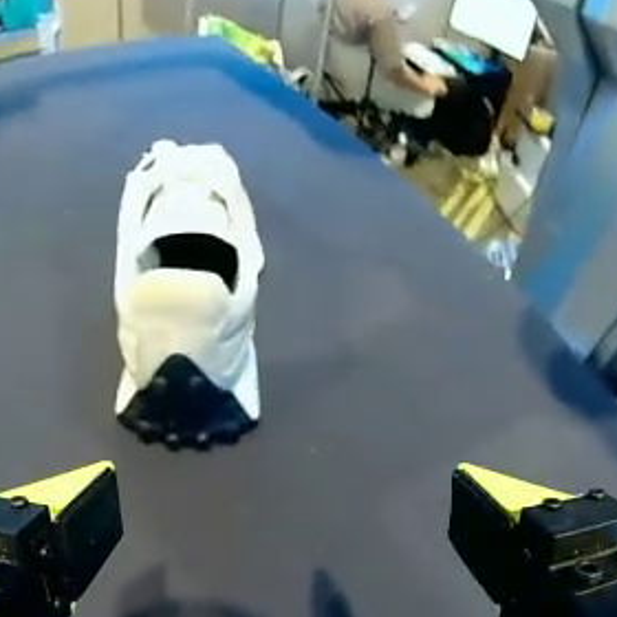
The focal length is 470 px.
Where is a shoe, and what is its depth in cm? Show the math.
Pixel: (212, 344)
Endpoints: (114, 293), (253, 297)
Size in pixels = sqrt((253 - 114)**2 + (297 - 293)**2) = 139 px
True size ~ 7.5 cm
Distance from the camera = focal length * true size / size in pixels = 470 * 7.5 / 139 = 25.4 cm
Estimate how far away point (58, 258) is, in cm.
38.8
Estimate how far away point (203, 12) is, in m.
1.964
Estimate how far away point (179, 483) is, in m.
0.263
